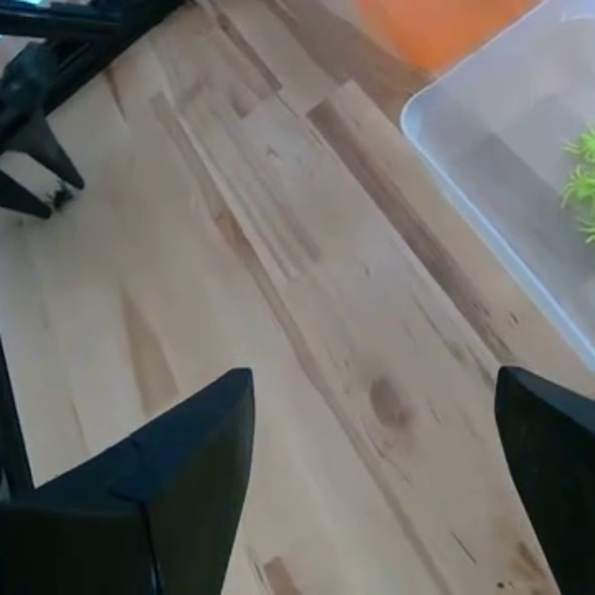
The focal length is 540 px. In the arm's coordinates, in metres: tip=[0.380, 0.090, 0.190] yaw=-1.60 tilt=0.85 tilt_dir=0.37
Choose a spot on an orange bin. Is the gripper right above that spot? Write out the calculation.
Orange bin: at (433, 30)
Going straight down, the gripper lands at: (509, 470)
Gap right in the image ≈ -0.011 m
Gap up in the image ≈ 0.288 m
Image right, in the arm's axes = (cos(yaw), sin(yaw)) = (cos(-1.60), sin(-1.60)) = (-0.029, -1.000)
Image up, in the arm's axes = (-sin(yaw), cos(yaw)) = (1.000, -0.029)
Move = gap right × image right + gap up × image up = -0.011 × (-0.029, -1.000) + 0.288 × (1.000, -0.029) = (0.288, 0.003) m
Target = tip + move = (0.380, 0.090) + (0.288, 0.003) = (0.668, 0.093) m
Length of the move = √(0.288² + 0.003²) = 0.288 m
Lined up (within 0.02 m)? 0.288 ≥ 0.02, so no
